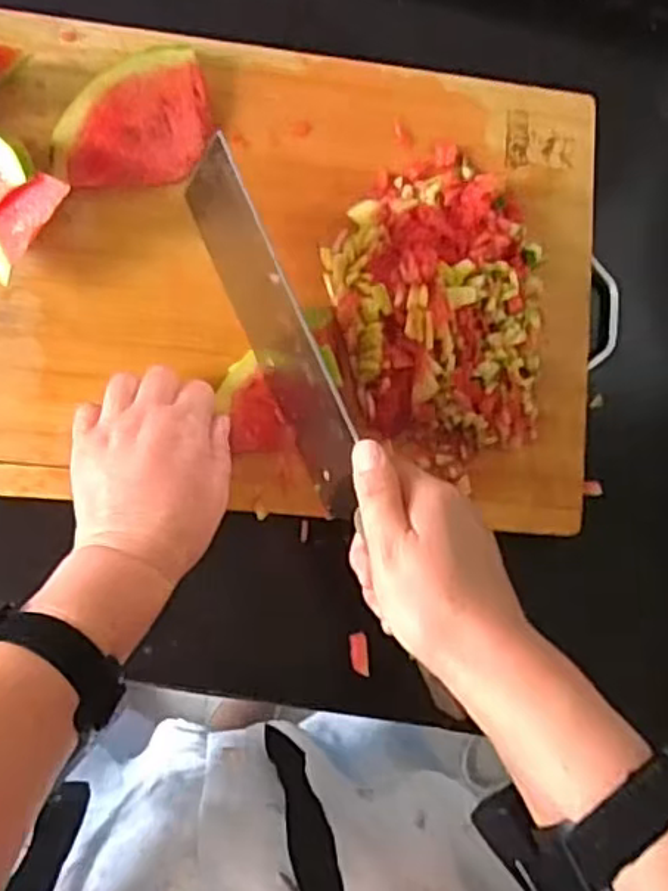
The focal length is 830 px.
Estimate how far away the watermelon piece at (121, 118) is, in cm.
51.1
